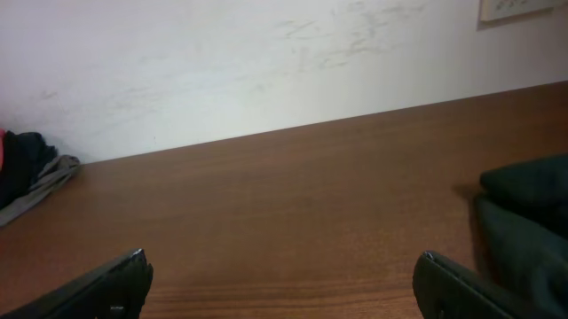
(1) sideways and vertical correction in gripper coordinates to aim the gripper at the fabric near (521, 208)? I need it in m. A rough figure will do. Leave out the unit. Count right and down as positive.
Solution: 0.23, 0.09
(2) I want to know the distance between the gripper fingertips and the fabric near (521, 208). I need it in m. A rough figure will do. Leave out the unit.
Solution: 0.30
